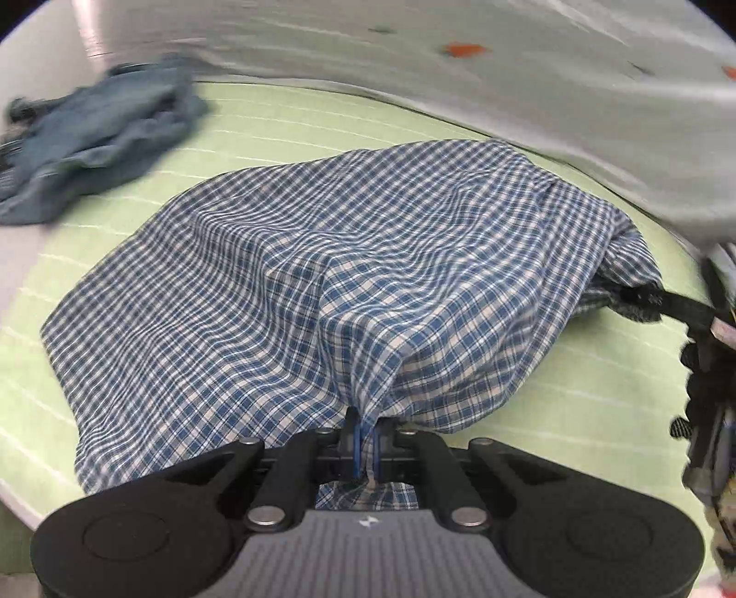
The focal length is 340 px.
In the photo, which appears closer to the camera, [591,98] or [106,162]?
[106,162]

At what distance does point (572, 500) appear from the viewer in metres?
0.058

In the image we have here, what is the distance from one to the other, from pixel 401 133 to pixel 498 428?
401 mm

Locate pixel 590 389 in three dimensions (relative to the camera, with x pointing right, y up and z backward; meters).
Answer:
(0.222, -0.065, -0.297)

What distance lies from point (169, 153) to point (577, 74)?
62.1cm

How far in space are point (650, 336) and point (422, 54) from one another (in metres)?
0.545

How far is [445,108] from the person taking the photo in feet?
1.611

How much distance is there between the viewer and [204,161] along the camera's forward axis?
33.9cm

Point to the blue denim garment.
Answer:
(92, 138)

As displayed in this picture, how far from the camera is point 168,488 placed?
2.40 inches

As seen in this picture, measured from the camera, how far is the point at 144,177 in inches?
12.34

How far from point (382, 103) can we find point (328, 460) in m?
0.551

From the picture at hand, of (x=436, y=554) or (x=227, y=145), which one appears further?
(x=227, y=145)

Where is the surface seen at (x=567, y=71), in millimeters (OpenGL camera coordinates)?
(314, 412, -373)

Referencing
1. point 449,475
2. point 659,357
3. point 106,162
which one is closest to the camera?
point 449,475

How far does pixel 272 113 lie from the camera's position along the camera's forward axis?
0.407 m

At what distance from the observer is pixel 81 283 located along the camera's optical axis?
0.737 feet

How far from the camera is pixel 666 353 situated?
0.350m
